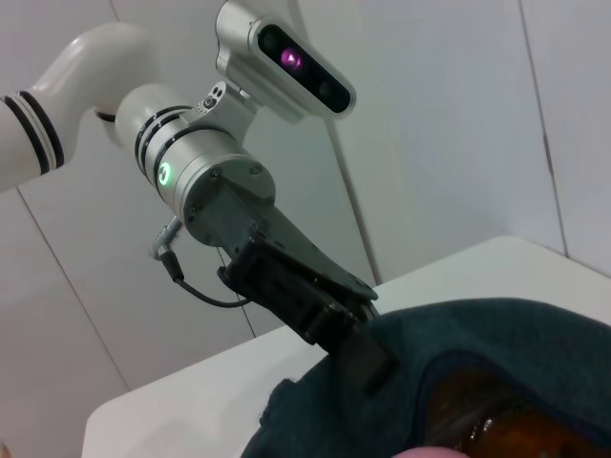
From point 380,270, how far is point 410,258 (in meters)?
0.30

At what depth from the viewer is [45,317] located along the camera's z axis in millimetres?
1446

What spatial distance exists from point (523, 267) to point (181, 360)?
1.14m

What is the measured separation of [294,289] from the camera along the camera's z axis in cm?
30.9

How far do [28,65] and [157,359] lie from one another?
31.04 inches

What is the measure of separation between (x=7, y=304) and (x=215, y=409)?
100.7 cm

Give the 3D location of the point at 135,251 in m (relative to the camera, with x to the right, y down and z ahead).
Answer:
(-0.440, 0.048, 1.446)

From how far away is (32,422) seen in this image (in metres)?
1.54

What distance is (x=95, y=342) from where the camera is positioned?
1.50 metres

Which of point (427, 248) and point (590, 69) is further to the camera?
point (427, 248)

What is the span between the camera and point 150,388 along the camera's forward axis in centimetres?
69.6

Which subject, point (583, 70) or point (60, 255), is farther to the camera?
point (60, 255)

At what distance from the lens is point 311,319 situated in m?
0.30

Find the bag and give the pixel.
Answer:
[477,364]

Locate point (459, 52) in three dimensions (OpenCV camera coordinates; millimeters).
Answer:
(164, -200, 648)

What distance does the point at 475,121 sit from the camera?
674 mm

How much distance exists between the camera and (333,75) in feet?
1.11

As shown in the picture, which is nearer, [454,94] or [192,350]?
[454,94]
